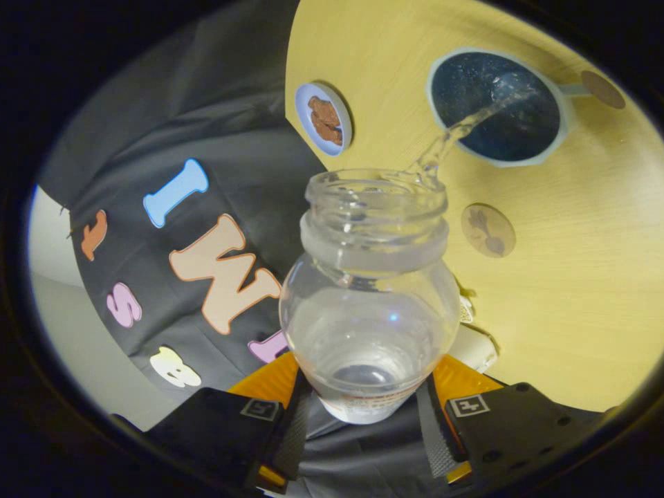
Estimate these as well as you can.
[request] Determine whether the spot at pixel (243, 137) is located at a distance greater than 0.35 metres from the camera. Write 1 for yes and 0 for no.
[reply] 1
[request] Along the viewing direction, how far away is the spot at pixel (474, 386)?
[reply] approx. 0.070 metres
[request] Does the spot at pixel (546, 250) appear closer to the camera than the spot at pixel (191, 299) in this picture? Write 1 for yes and 0 for no.
[reply] 1
[request] Now determine: the spot at pixel (445, 371) or the spot at pixel (535, 299), which is farther from the camera?
[reply] the spot at pixel (535, 299)
[request] what's the real distance the spot at pixel (546, 250) to the spot at pixel (445, 371)
[reply] approx. 0.235 metres
